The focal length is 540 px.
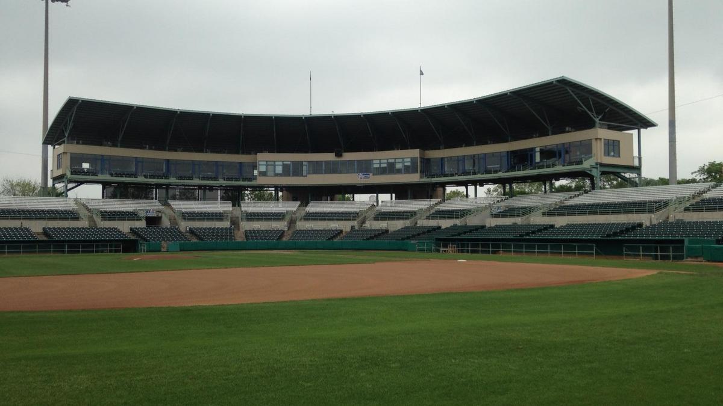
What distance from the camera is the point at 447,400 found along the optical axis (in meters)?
6.73

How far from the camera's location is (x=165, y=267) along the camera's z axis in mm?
31984

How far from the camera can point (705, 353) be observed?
8789 millimetres

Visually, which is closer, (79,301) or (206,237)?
(79,301)

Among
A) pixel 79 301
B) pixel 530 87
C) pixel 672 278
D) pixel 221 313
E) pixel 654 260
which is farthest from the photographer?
pixel 530 87

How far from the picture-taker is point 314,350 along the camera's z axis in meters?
9.31

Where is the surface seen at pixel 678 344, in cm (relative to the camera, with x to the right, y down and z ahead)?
(551, 247, 939)

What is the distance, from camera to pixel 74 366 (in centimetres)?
833

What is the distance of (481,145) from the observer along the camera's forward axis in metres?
72.3

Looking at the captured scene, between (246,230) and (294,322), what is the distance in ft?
195

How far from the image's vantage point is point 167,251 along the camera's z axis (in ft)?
187

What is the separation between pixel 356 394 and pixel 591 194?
2263 inches

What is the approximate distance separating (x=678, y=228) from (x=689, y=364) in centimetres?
3748

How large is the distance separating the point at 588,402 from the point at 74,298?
16.5 meters

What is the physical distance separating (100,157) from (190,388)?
240 feet

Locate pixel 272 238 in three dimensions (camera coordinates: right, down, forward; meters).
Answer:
(-11.20, 4.48, 68.06)

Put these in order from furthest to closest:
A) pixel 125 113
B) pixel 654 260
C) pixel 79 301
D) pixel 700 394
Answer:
pixel 125 113 → pixel 654 260 → pixel 79 301 → pixel 700 394

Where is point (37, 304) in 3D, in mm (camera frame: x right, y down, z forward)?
(-9800, 3081, 16344)

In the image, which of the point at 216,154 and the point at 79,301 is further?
the point at 216,154

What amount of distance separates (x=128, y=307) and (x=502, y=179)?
61.2m

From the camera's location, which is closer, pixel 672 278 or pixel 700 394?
pixel 700 394

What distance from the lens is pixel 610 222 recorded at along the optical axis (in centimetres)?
4812

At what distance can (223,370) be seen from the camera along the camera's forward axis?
26.3 feet
